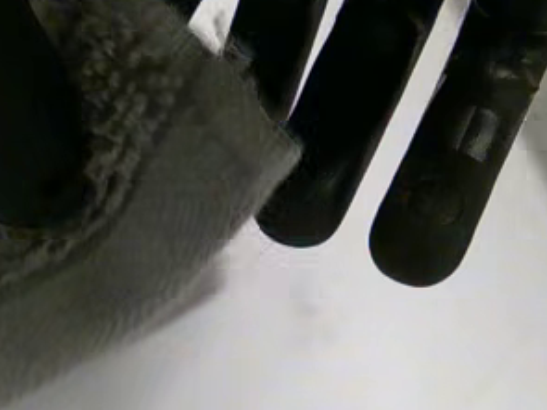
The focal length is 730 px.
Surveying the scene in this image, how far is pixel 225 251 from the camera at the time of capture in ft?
1.113

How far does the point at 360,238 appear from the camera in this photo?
1.384ft

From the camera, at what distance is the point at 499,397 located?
466 millimetres

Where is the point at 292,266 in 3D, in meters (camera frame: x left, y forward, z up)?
(-0.009, 0.370, -0.031)

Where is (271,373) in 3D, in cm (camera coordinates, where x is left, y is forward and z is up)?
(0.1, 33.0, -7.7)

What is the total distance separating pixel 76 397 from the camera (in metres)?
0.256

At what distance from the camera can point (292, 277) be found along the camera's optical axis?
0.367 m

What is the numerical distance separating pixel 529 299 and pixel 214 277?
313 mm

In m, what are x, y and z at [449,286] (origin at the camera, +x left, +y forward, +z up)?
(-0.111, 0.475, -0.053)

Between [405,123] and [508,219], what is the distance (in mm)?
132

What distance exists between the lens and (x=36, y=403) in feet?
0.801

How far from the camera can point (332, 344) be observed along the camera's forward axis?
1.212ft

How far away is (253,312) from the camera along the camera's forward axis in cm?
33.8

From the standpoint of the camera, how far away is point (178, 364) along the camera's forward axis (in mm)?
295
